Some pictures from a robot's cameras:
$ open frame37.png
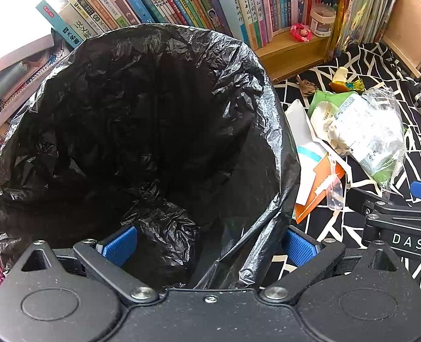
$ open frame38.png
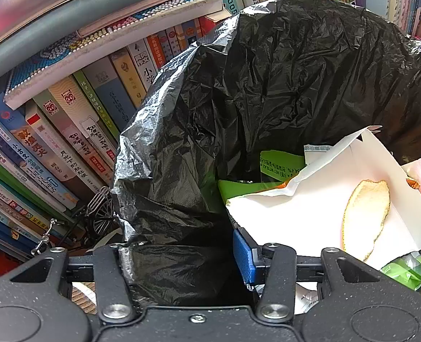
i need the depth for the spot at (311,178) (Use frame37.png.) 35.5 centimetres, roughly.
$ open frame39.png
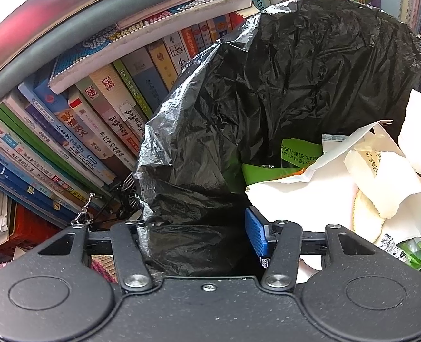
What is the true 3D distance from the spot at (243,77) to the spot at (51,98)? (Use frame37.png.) That's roughly 21.0 centimetres.
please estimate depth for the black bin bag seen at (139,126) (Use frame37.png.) Maybe 30.6 centimetres.
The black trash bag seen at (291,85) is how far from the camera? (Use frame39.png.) About 19.8 centimetres from the camera.
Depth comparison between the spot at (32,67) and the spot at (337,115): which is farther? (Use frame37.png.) I'd go with the spot at (337,115).
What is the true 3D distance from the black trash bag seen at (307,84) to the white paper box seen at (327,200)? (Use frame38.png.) approx 10.1 centimetres
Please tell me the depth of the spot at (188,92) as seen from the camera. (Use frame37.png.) Roughly 24.1 centimetres.
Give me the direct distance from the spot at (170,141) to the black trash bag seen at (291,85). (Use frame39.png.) It comes to 14.0 centimetres.
